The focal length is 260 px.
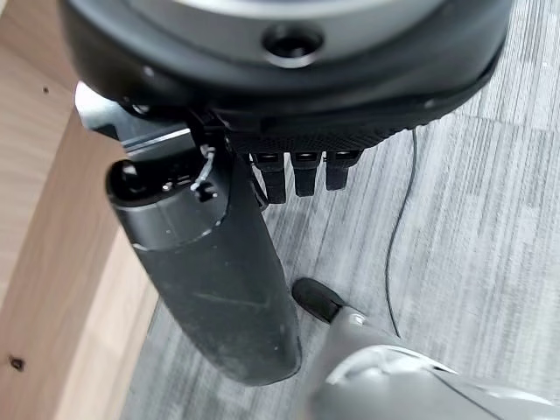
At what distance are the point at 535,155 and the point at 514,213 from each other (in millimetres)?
134

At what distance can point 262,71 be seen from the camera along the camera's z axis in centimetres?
4.2

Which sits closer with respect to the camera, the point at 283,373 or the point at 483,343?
the point at 283,373

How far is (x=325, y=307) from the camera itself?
527mm

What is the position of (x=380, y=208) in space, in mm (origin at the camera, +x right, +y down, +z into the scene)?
(217, -22, 563)

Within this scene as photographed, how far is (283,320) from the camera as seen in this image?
85mm

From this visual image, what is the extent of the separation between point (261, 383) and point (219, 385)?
0.560 meters

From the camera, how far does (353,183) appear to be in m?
0.573

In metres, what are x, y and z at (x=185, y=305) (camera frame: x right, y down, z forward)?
(-0.024, 0.022, 0.068)

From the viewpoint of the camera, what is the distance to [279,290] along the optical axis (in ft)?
0.266

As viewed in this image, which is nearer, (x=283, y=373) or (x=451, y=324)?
(x=283, y=373)

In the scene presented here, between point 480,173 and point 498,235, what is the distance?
0.132 meters

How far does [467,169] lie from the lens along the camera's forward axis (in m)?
0.559

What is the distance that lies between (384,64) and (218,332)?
0.074 metres

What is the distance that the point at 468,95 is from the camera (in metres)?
0.054

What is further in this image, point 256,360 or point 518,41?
point 518,41

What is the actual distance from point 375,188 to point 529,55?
44.0 centimetres

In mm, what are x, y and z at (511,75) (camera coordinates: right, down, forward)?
(502, -309, 565)

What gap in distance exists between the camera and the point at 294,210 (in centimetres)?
58.5

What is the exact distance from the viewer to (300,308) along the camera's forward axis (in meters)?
0.558

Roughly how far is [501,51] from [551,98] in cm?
76.2
